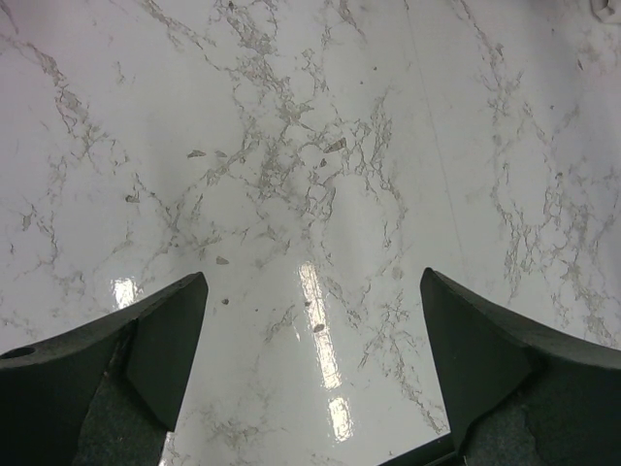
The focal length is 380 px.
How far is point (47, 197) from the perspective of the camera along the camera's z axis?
280 mm

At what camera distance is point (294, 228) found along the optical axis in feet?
1.111

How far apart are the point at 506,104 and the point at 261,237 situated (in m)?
0.317

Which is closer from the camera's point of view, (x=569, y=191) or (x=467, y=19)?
(x=467, y=19)

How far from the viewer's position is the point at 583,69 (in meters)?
0.471

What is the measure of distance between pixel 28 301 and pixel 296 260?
203 millimetres

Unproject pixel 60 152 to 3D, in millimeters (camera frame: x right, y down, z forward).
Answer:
(-193, -62, 285)

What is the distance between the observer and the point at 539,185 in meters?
0.434

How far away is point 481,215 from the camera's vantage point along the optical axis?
0.405 m

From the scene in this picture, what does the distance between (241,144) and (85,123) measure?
120 millimetres

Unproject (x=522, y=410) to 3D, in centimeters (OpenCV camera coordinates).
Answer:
(4.2, 3.6, 7.7)

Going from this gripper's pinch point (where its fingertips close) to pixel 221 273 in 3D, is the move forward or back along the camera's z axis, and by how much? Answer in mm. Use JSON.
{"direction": "forward", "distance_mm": 167}

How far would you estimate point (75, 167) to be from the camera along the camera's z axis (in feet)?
0.943

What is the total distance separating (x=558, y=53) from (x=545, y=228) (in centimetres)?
21.8

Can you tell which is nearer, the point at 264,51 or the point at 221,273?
the point at 221,273

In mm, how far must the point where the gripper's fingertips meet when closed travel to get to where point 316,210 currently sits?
201

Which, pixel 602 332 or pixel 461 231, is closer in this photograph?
pixel 461 231

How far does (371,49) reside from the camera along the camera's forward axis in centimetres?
37.6

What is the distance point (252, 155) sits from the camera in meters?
0.331

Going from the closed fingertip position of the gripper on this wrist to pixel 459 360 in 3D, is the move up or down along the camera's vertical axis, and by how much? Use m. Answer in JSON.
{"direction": "down", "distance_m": 0.018}

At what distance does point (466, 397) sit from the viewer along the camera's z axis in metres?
0.106

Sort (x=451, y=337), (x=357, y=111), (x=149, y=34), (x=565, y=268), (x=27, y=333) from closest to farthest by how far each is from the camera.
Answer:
(x=451, y=337) → (x=27, y=333) → (x=149, y=34) → (x=357, y=111) → (x=565, y=268)

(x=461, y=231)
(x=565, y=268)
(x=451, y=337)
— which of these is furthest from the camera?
(x=565, y=268)

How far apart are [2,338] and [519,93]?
0.540 meters

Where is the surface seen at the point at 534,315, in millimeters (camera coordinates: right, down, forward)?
(242, 90, 419)

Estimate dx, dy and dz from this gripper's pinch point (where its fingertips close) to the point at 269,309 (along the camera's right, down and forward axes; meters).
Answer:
(-0.038, 0.046, 0.177)

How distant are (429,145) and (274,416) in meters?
0.298
